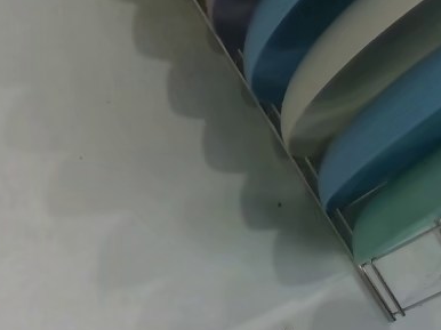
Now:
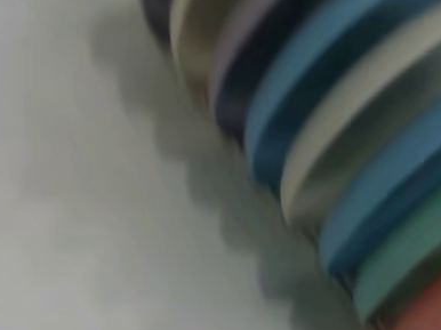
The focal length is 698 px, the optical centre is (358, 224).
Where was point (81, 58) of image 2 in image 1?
out of view
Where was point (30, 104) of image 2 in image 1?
out of view
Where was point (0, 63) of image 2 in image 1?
out of view
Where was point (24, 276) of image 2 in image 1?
out of view
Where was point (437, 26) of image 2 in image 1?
out of view
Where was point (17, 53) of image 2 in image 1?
out of view
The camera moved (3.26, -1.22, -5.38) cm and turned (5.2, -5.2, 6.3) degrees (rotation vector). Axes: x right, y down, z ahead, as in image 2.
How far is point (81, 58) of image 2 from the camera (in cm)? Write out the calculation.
Same point in image 1: out of view, so can't triangulate
Estimated depth ≈ 46.4 cm
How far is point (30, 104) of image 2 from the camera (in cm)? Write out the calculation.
Same point in image 1: out of view, so can't triangulate
Estimated depth ≈ 43.1 cm
